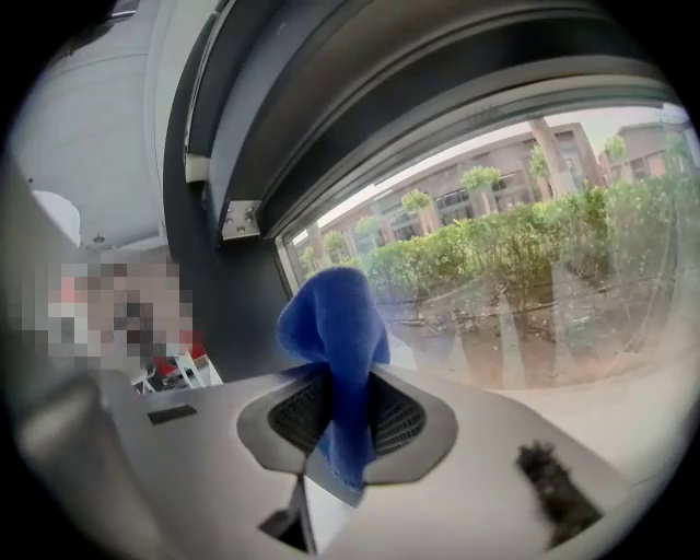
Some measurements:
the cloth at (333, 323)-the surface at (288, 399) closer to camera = the surface at (288, 399)
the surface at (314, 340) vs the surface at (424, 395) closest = the surface at (424, 395)
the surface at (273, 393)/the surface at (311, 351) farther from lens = the surface at (311, 351)
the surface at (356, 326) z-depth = 9.3 cm
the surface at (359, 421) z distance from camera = 8.3 cm
